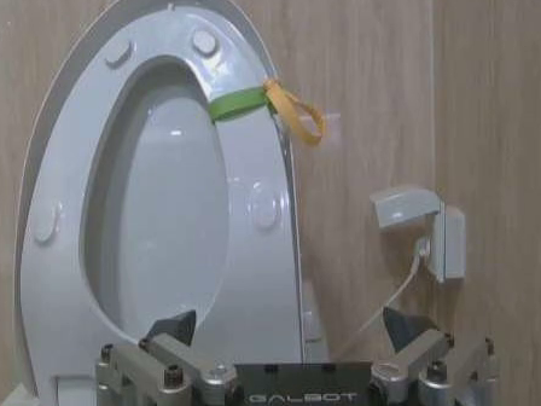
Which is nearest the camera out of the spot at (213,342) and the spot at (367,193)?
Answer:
The spot at (213,342).
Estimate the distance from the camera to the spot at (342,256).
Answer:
About 85.9 centimeters.
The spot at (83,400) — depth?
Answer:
About 54.2 centimeters.
